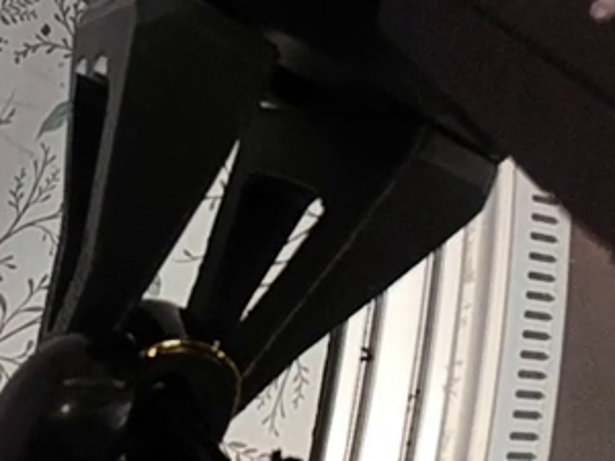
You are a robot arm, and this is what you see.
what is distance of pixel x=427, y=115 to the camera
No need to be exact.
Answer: The camera is 11 cm from pixel x=427, y=115.
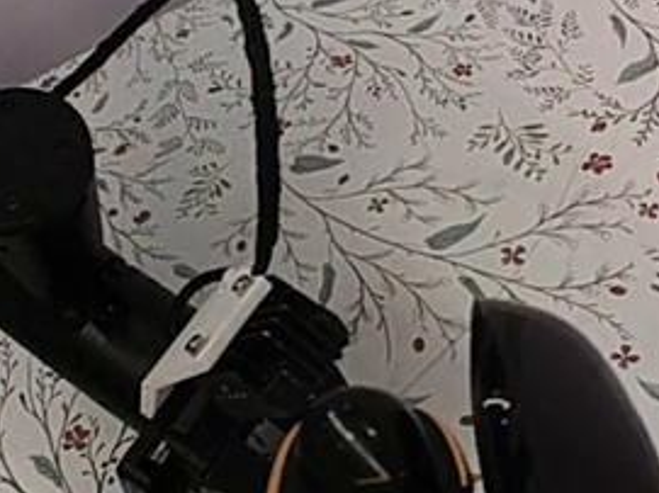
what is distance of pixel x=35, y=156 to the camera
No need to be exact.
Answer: The camera is 26 cm from pixel x=35, y=156.
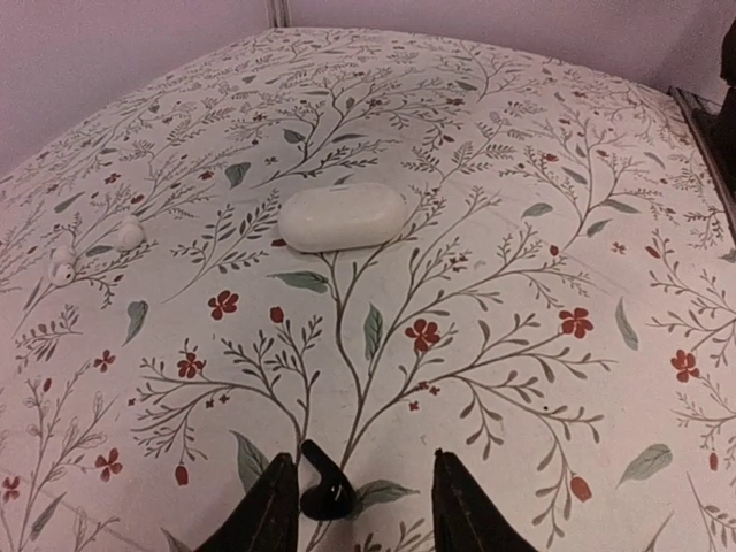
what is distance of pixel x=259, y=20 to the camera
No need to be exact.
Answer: The camera is 65 cm from pixel x=259, y=20.
